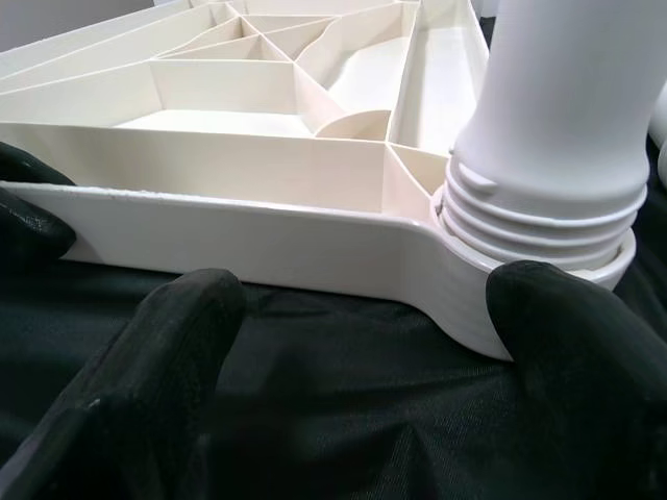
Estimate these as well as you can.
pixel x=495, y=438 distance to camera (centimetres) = 10.6
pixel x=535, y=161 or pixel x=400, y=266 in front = pixel x=535, y=161
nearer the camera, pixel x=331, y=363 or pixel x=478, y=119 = pixel x=478, y=119
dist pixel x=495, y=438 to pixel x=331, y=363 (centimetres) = 5.0
